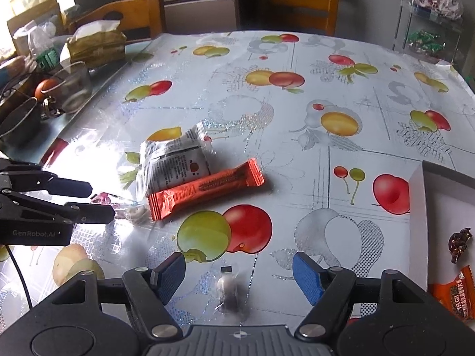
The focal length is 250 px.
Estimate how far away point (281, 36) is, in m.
0.513
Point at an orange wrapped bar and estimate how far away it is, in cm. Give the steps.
Pixel: (205, 190)
Edges: (150, 210), (260, 170)
Size in pixels = sqrt((260 - 150)**2 + (210 - 170)**2) = 117 px
True size ~ 12.2 cm
Depth = focal length * true size / size in pixels = 250 * 12.2 / 117 = 26.1 cm
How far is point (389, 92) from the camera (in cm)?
35.9
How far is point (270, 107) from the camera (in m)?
0.345
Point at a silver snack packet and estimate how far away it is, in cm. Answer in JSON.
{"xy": [173, 164], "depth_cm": 26.4}
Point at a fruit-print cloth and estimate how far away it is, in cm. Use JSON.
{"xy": [335, 174], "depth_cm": 26.7}
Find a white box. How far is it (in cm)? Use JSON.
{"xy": [417, 214], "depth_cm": 20.0}
